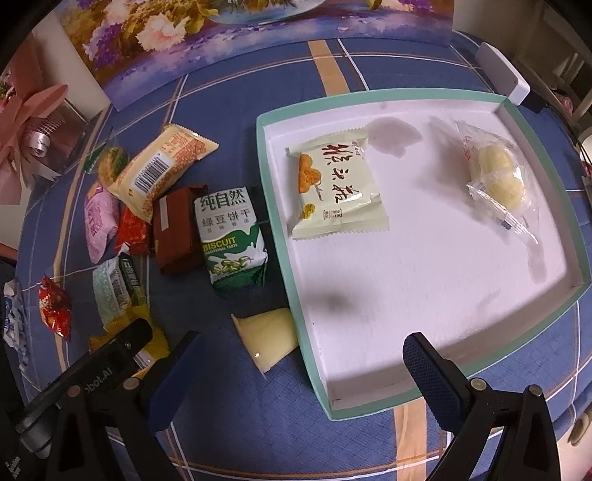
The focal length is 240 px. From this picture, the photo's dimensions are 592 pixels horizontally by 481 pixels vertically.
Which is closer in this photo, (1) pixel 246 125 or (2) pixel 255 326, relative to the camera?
(2) pixel 255 326

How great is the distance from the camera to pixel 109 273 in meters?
0.168

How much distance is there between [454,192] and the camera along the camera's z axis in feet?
0.547

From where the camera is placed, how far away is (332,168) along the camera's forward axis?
0.543ft

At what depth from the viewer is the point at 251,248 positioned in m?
0.153

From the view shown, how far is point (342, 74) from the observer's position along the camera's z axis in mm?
229

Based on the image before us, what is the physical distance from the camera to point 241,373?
0.155 meters

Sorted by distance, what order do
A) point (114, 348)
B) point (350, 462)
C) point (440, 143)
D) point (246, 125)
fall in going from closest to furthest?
point (114, 348) → point (350, 462) → point (440, 143) → point (246, 125)

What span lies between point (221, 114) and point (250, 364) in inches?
10.04

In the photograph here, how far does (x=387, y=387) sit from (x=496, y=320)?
0.105m

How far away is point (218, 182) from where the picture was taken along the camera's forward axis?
0.675ft

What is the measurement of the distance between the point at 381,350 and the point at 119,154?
31.2cm

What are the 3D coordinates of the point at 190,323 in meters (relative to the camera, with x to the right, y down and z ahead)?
(-0.087, 0.066, 0.173)

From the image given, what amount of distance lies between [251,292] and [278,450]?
13.1 centimetres

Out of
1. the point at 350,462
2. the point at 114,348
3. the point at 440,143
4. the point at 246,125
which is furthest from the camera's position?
the point at 246,125

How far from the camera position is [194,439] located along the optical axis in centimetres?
14.1

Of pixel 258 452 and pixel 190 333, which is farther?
pixel 258 452

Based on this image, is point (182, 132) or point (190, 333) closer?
point (190, 333)

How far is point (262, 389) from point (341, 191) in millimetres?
154

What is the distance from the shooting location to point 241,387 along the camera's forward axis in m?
0.152

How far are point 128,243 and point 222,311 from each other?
12.2 centimetres

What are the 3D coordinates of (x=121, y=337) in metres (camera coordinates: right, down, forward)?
(-0.114, 0.060, 0.115)

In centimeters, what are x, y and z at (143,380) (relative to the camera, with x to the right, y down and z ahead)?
(-5.4, 4.7, 6.0)
